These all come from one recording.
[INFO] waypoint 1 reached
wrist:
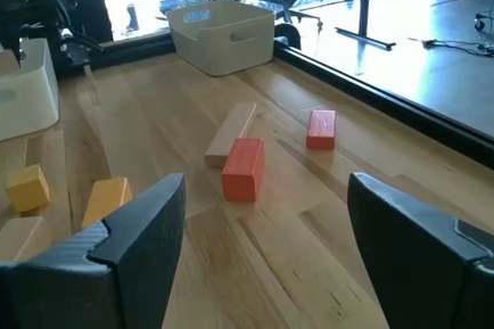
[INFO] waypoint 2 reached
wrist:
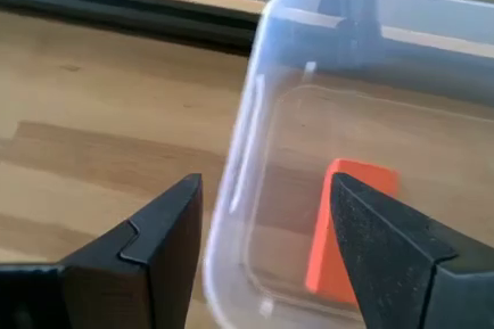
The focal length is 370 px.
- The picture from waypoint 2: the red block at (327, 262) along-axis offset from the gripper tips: 1.3in
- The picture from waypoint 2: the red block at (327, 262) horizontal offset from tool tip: Right 1.1in
